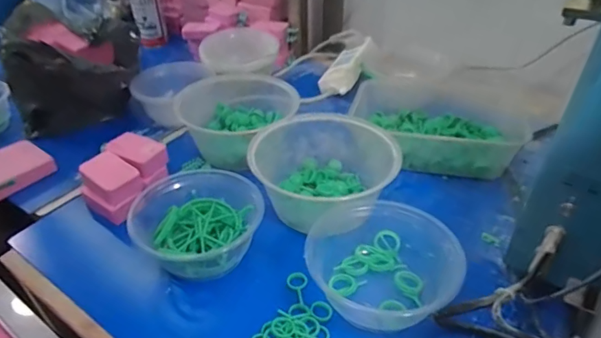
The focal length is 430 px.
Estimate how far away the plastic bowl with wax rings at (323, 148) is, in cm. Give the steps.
Endpoints: (267, 198), (390, 136)
Physical span ≈ 16.4 cm
Span in pixels = √((390 - 267)² + (198 - 136)²) = 138 px
Distance = focal length × physical span / span in pixels = 430 × 16.4 / 138 = 51.1 cm
